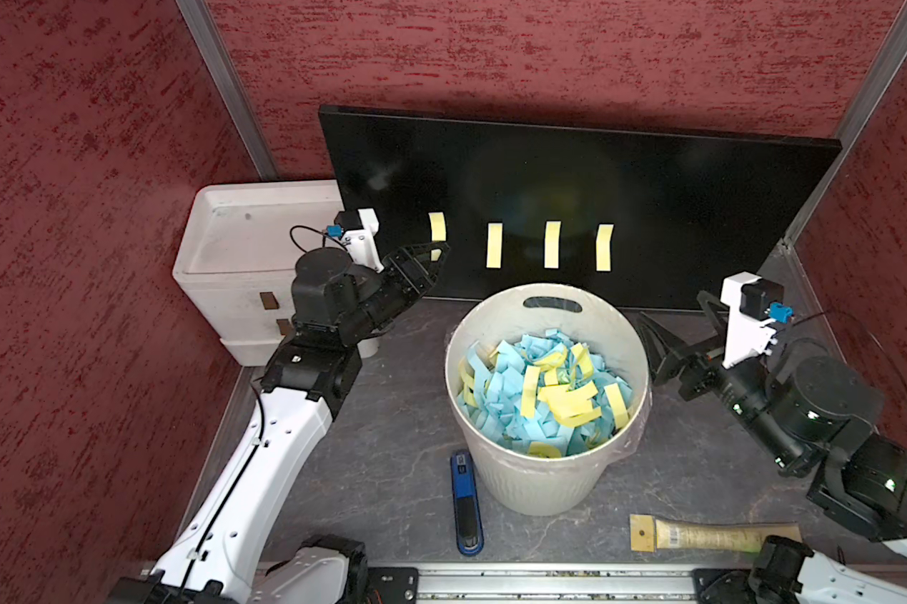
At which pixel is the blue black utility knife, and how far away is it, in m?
(464, 482), 0.830 m
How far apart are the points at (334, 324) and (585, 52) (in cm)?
67.0
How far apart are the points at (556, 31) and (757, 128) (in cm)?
46.9
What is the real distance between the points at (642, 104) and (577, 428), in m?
0.644
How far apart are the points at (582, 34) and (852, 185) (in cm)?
63.3
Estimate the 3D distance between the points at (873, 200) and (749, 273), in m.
0.677
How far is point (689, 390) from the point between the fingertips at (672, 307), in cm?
10.8
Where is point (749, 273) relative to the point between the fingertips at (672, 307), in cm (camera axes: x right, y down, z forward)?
4.9, -3.9, -9.5
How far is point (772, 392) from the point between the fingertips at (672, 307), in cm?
14.6
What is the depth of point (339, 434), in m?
0.916
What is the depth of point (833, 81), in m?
0.982
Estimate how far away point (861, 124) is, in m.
1.019
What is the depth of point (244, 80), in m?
0.981
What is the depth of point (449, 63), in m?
0.945
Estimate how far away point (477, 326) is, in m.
0.720
